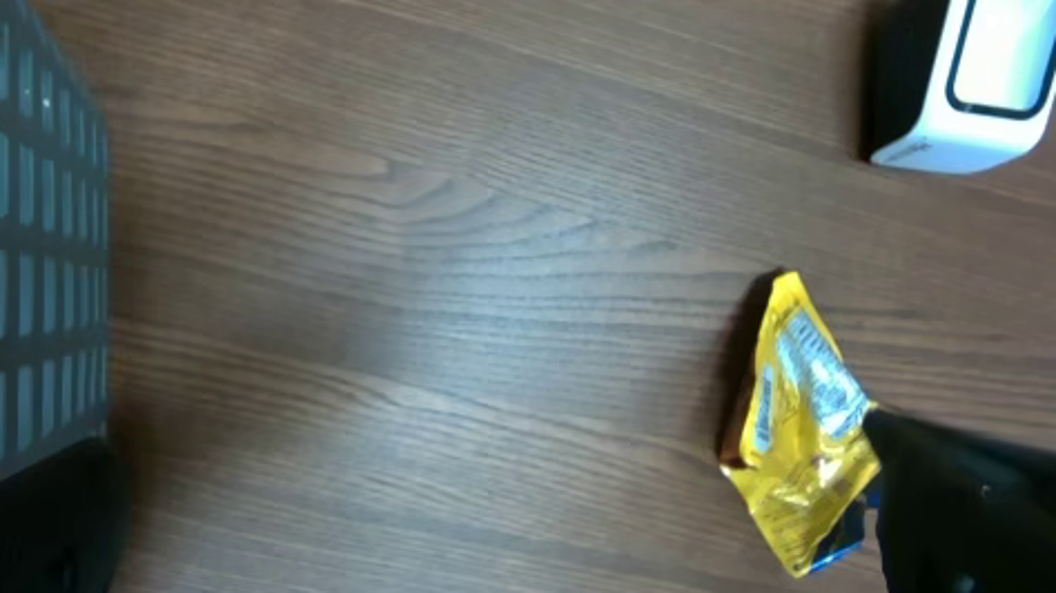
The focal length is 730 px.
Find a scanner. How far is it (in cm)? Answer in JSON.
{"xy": [970, 59], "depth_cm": 42.8}
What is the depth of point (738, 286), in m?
0.465
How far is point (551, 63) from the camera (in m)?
0.456
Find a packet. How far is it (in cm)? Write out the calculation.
Position in the image: (800, 429)
Opposite edges: (720, 467), (858, 385)
Size in pixels = sqrt((858 - 720)^2 + (467 - 385)^2) = 161 px
Physical size: about 9.7 cm
Depth = focal length * physical size / size in pixels = 730 * 9.7 / 161 = 44.0 cm
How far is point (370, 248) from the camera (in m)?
0.421
